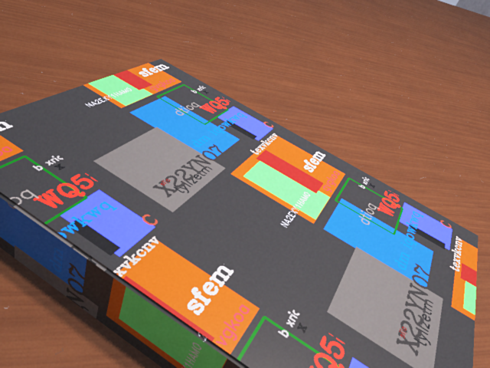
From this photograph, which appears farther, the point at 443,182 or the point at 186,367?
the point at 443,182

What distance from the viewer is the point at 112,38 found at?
315mm

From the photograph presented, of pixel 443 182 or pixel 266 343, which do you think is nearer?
pixel 266 343

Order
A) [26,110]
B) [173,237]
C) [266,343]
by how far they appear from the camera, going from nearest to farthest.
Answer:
[266,343]
[173,237]
[26,110]

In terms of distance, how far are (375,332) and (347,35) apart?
1.505 ft

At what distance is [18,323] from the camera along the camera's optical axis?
0.136 meters

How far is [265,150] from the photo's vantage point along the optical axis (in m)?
0.210

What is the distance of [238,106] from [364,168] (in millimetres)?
102

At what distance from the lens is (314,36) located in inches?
18.96

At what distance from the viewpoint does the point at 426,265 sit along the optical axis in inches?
7.10

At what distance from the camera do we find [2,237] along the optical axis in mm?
150

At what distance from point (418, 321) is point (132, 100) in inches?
6.22

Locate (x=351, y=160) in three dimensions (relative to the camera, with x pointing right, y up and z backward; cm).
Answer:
(7.3, 1.6, -28.7)

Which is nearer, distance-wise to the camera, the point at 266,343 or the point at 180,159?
the point at 266,343

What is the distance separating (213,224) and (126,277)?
4.1 centimetres

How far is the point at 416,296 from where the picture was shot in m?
0.164

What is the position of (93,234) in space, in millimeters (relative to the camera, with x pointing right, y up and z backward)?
(-49, -17, -138)

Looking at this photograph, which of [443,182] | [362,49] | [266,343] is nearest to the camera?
[266,343]

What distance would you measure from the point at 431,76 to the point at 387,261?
1.329ft

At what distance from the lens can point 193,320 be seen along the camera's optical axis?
125 millimetres

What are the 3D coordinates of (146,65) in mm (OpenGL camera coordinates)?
(-56, 67, -240)

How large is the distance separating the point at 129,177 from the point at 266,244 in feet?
0.193

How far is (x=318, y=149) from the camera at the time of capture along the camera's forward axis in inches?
8.96
